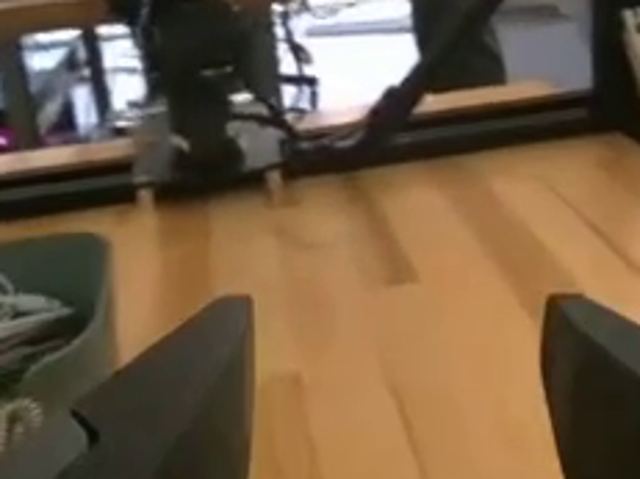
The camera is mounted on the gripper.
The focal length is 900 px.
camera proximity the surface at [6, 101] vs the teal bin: the teal bin
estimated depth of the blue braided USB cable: not visible
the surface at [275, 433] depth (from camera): 45.4 centimeters
